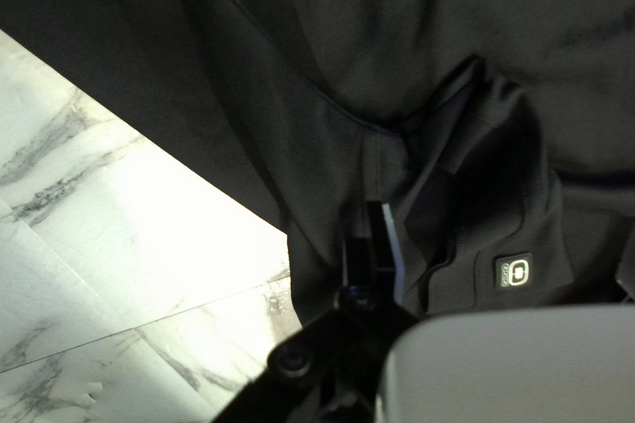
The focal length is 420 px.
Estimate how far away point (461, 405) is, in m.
0.064
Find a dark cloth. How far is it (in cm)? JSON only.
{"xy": [496, 113], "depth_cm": 18.9}
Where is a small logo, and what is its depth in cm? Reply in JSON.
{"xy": [511, 266], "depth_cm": 24.3}
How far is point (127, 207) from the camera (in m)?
0.226
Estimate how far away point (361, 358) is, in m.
0.101
